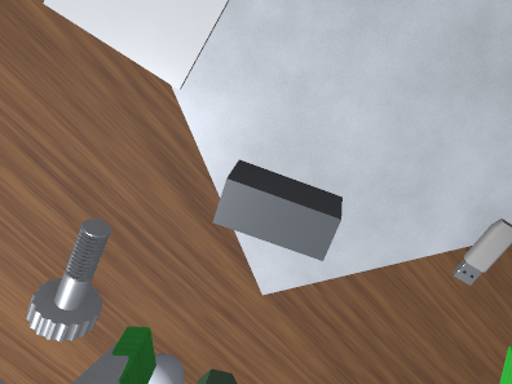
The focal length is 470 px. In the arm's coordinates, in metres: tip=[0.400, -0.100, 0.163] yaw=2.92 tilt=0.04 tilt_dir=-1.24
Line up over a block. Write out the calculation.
Block: at (279, 210)
Where the gripper would land: (340, 163)
Error right in the picture ≈ -0.029 m
Error up in the picture ≈ -0.017 m
Picture right, in the arm's axes = (cos(yaw), sin(yaw)) = (cos(2.92), sin(2.92)) = (-0.976, 0.220)
Picture up, in the arm's axes = (-sin(yaw), cos(yaw)) = (-0.220, -0.976)
Move = error right × picture right + error up × picture up = -0.029 × (-0.976, 0.220) + (-0.017) × (-0.220, -0.976) = (0.032, 0.010) m
New position = tip + move = (0.400, -0.100) + (0.032, 0.010) = (0.432, -0.090) m
Distance to move = √(0.032² + 0.010²) = 0.034 m
Already lined up (within 0.02 m)? 0.034 ≥ 0.02, so no
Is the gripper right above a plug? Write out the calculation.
Plug: at (486, 251)
Where the gripper would land: (340, 163)
Error right in the picture ≈ 0.085 m
Error up in the picture ≈ -0.045 m
Picture right, in the arm's axes = (cos(yaw), sin(yaw)) = (cos(2.92), sin(2.92)) = (-0.976, 0.220)
Picture up, in the arm's axes = (-sin(yaw), cos(yaw)) = (-0.220, -0.976)
Move = error right × picture right + error up × picture up = 0.085 × (-0.976, 0.220) + (-0.045) × (-0.220, -0.976) = (-0.073, 0.063) m
New position = tip + move = (0.400, -0.100) + (-0.073, 0.063) = (0.327, -0.037) m
Distance to move = √((-0.073)² + 0.063²) = 0.096 m
Lined up (within 0.02 m)? 0.096 ≥ 0.02, so no
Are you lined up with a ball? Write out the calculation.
Ball: at (164, 380)
Where the gripper would land: (340, 163)
Error right in the picture ≈ -0.103 m
Error up in the picture ≈ -0.141 m
Picture right, in the arm's axes = (cos(yaw), sin(yaw)) = (cos(2.92), sin(2.92)) = (-0.976, 0.220)
Picture up, in the arm's axes = (-sin(yaw), cos(yaw)) = (-0.220, -0.976)
Move = error right × picture right + error up × picture up = -0.103 × (-0.976, 0.220) + (-0.141) × (-0.220, -0.976) = (0.132, 0.115) m
New position = tip + move = (0.400, -0.100) + (0.132, 0.115) = (0.532, 0.015) m
Distance to move = √(0.132² + 0.115²) = 0.175 m
Lined up (within 0.02 m)? 0.175 ≥ 0.02, so no
